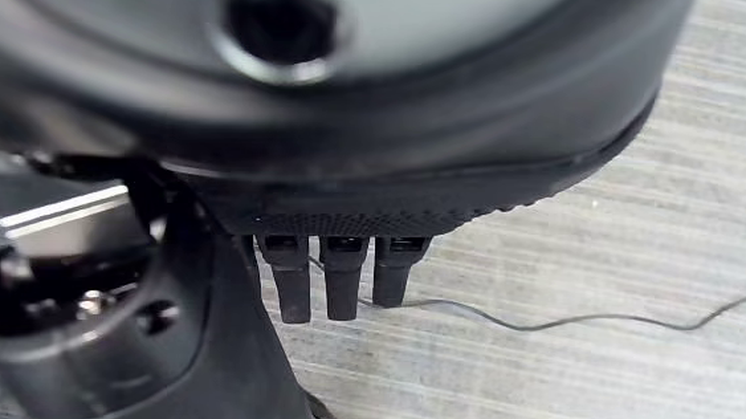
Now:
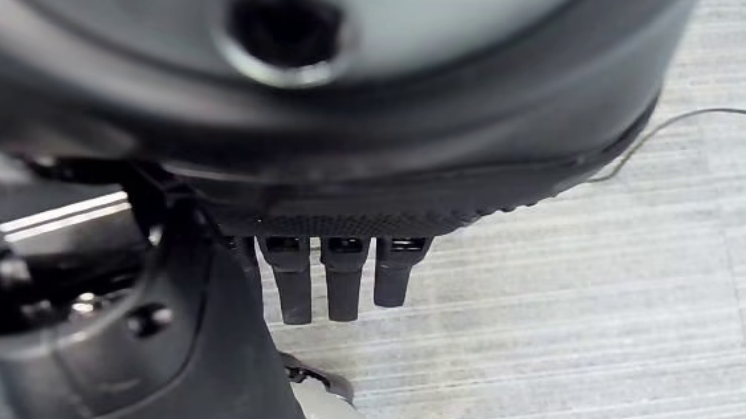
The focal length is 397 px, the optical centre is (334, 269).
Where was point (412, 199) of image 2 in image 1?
on the gripper
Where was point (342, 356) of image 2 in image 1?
[371, 418]
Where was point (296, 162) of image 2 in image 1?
on the gripper
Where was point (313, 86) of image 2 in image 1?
moved
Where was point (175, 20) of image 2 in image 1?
moved
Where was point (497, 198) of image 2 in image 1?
on the gripper
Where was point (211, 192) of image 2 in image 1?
on the gripper
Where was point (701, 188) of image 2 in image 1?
out of view
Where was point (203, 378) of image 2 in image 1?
on the gripper
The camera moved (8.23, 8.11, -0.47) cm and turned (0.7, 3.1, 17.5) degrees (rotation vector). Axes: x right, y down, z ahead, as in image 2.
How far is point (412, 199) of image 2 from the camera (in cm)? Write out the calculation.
Same point in image 1: it moves with the camera, so can't triangulate
Depth by eye ≈ 7.7 cm
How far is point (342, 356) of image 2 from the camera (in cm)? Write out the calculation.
Same point in image 1: (371, 418)
Lens distortion: small
With the camera's turn undone = (371, 418) rotated by (-0.7, -3.1, -17.5) degrees = (394, 408)
Disparity in x = 394 - 342 = 52 px
Pixels from centre = 394 - 334 = 60 px
Depth = (focal length × move right - pixels from centre × move ahead) / disparity = (397 × 8.23 - 60 × (-0.47)) / 52 = (3267.31 - (-28.2)) / 52 = 3295.51 / 52 = 63.4 cm
